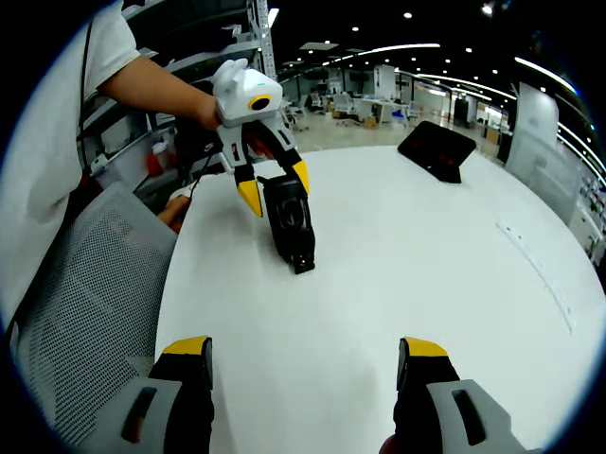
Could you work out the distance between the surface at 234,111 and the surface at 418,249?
28.5 cm.
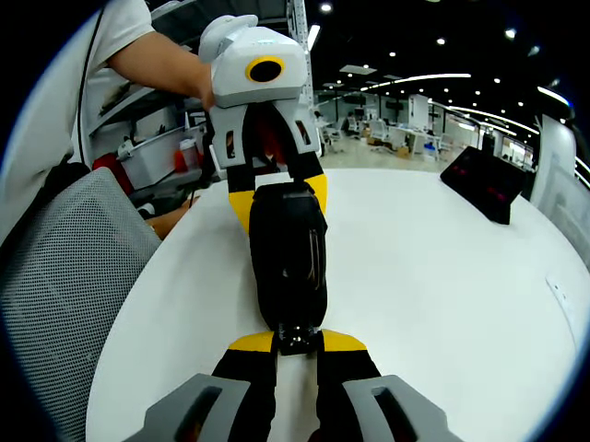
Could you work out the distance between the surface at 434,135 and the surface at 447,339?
551.8 cm.
